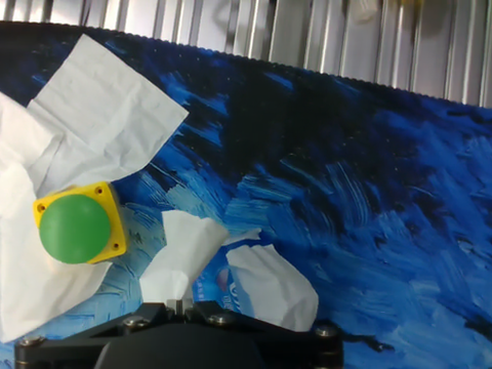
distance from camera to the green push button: 0.388 m
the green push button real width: 0.057 m
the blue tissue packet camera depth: 0.420 m
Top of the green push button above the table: 0.086 m
